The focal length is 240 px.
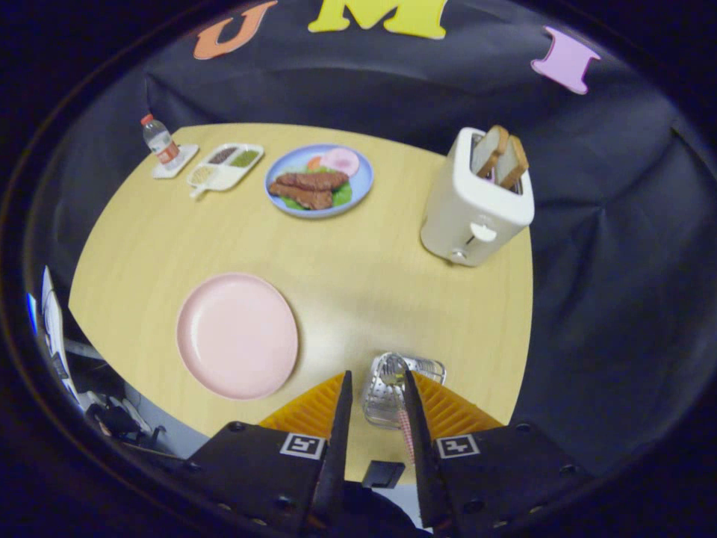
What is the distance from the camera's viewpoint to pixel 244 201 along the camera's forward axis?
0.41 m

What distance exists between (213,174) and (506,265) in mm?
639

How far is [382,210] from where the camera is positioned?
16.52 inches

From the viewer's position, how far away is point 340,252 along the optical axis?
38.3 centimetres

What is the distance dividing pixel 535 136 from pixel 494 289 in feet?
1.66

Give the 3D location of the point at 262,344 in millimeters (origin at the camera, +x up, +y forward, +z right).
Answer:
(-123, 312, -141)

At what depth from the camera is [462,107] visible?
0.42 m

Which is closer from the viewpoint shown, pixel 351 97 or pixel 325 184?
pixel 325 184

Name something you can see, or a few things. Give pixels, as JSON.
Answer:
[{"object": "thin striped handle", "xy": [408, 433]}, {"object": "spoon", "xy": [391, 367]}]

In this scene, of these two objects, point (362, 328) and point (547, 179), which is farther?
point (547, 179)

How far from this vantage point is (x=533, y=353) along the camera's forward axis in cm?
51.3

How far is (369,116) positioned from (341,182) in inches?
12.41

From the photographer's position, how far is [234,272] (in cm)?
32.8

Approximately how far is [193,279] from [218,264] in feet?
0.20

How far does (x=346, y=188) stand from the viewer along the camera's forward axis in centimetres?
41.9

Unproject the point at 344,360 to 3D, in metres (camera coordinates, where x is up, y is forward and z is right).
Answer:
(-0.147, 0.316, -0.022)

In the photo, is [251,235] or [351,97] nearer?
[251,235]

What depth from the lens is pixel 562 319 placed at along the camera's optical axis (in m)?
0.57
